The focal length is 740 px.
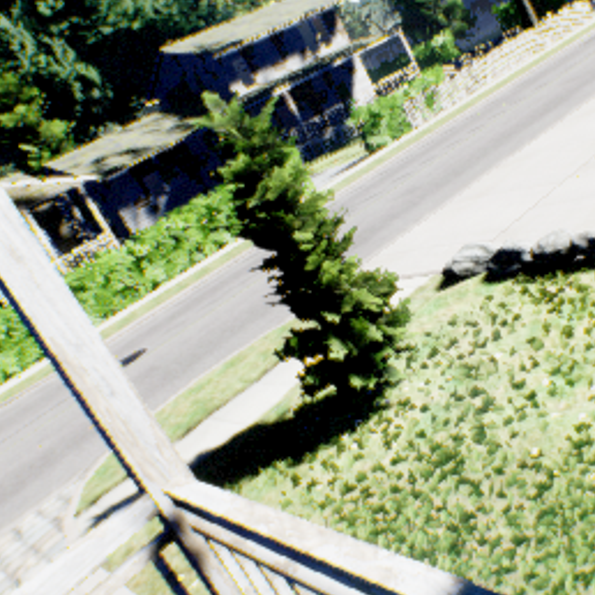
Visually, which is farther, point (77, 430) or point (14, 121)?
point (14, 121)

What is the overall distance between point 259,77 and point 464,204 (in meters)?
35.6

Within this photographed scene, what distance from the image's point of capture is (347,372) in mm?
8032

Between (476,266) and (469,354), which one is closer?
(469,354)

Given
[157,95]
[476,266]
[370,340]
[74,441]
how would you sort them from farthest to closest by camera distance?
[157,95] > [74,441] > [476,266] > [370,340]

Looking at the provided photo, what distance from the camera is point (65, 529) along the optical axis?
31.7ft

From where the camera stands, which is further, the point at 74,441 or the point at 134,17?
the point at 134,17

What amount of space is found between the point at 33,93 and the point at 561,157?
50.7 metres

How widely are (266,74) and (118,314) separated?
27843 millimetres

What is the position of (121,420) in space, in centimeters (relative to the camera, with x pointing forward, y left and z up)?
(339, 74, -53)

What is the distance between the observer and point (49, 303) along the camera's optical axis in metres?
3.28

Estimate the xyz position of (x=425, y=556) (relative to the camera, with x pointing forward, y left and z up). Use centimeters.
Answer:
(544, -96, -190)

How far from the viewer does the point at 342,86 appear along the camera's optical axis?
50.5 metres

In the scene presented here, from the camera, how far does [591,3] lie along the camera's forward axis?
49816mm

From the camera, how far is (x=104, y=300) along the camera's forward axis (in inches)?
960

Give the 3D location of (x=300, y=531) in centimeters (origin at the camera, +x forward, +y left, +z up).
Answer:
(247, -3, -76)

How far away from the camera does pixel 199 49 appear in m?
46.7

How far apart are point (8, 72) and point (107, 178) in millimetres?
23900

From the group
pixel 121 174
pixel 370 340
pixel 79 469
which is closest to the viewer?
pixel 370 340

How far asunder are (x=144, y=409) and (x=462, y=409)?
4.37 m

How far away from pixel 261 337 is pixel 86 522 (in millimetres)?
4435

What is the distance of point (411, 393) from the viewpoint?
26.5ft

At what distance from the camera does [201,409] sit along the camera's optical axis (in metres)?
11.1
